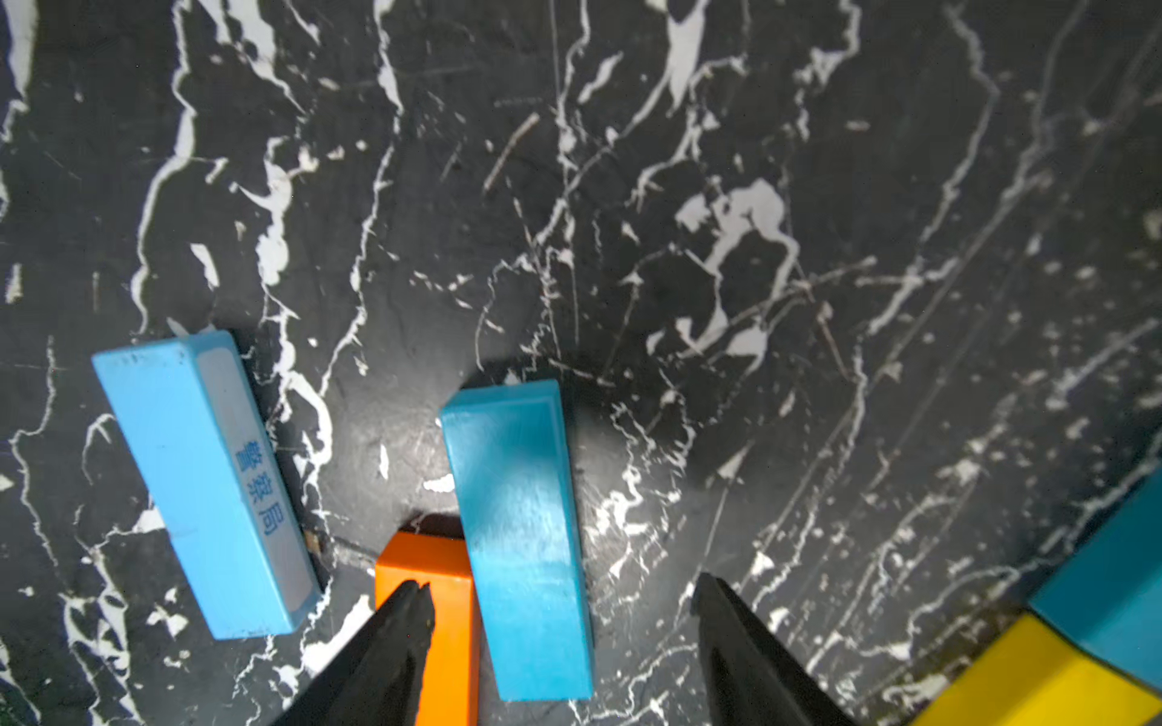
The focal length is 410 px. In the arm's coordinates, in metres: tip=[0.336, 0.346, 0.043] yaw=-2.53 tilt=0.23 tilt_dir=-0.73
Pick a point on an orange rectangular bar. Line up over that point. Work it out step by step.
Orange rectangular bar: pixel (421, 558)
Going straight down, the gripper lands at: (569, 558)
Error right in the image ≈ -0.043 m
Error up in the image ≈ -0.006 m
Image right, in the arm's axes = (cos(yaw), sin(yaw)) = (cos(-2.53), sin(-2.53)) = (-0.819, -0.574)
Image up, in the arm's axes = (-sin(yaw), cos(yaw)) = (0.574, -0.819)
Move = error right × image right + error up × image up = -0.043 × (-0.819, -0.574) + (-0.006) × (0.574, -0.819) = (0.032, 0.030) m
New position = tip + move = (0.336, 0.346) + (0.032, 0.030) = (0.368, 0.376) m
Distance to move = √(0.032² + 0.030²) = 0.044 m
Already lined up (within 0.02 m)? 0.044 ≥ 0.02, so no
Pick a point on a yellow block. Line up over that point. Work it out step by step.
Yellow block: pixel (1035, 682)
Going straight down, the gripper lands at: (569, 558)
Error right in the image ≈ 0.128 m
Error up in the image ≈ -0.031 m
Image right, in the arm's axes = (cos(yaw), sin(yaw)) = (cos(-2.53), sin(-2.53)) = (-0.819, -0.574)
Image up, in the arm's axes = (-sin(yaw), cos(yaw)) = (0.574, -0.819)
Move = error right × image right + error up × image up = 0.128 × (-0.819, -0.574) + (-0.031) × (0.574, -0.819) = (-0.123, -0.048) m
New position = tip + move = (0.336, 0.346) + (-0.123, -0.048) = (0.213, 0.298) m
Distance to move = √((-0.123)² + (-0.048)²) = 0.132 m
Already lined up (within 0.02 m)? 0.132 ≥ 0.02, so no
